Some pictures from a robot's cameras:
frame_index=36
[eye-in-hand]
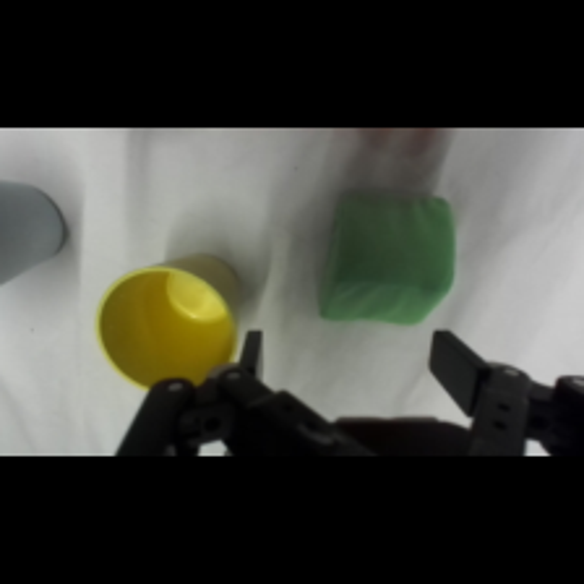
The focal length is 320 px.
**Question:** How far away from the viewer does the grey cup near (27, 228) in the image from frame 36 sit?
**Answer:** About 20cm.

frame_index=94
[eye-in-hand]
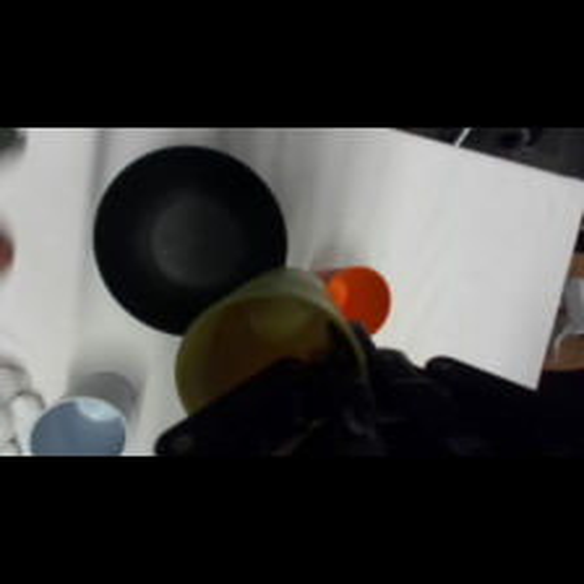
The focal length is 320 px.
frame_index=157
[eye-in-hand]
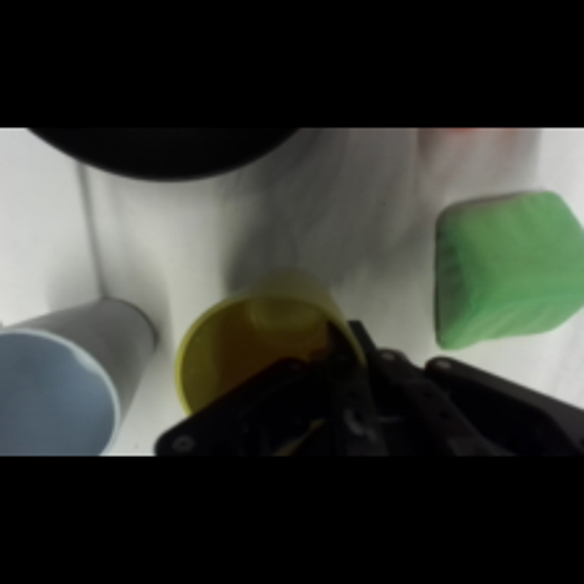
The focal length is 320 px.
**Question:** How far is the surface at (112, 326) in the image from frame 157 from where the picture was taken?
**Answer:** Maybe 18cm.

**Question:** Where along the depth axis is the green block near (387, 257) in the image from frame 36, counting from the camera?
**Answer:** It's about 20cm away.

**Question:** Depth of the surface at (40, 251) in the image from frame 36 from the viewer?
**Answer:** The surface at (40, 251) in the image from frame 36 sits about 22cm away.

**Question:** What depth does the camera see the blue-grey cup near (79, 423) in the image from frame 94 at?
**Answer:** 33cm, roughly.

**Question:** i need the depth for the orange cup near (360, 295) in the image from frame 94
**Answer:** 38cm, roughly.

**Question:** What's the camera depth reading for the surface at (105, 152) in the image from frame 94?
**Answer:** Looks like 32cm.

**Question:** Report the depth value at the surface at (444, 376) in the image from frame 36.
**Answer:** 14cm, roughly.

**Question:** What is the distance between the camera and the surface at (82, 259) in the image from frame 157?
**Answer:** The camera is 21cm from the surface at (82, 259) in the image from frame 157.

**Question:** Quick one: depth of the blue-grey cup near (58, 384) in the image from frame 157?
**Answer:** 20cm, roughly.

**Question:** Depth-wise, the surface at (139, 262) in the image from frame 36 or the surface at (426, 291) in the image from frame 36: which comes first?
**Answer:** The surface at (426, 291) in the image from frame 36 is nearer the lens.

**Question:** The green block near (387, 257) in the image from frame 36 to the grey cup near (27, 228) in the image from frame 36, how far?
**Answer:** It comes to 23cm.

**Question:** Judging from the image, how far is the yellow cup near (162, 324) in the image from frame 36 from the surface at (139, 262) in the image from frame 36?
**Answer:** Estimated: 5cm.

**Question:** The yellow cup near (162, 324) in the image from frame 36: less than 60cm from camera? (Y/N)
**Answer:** Y

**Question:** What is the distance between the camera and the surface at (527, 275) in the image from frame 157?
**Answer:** 18cm, roughly.

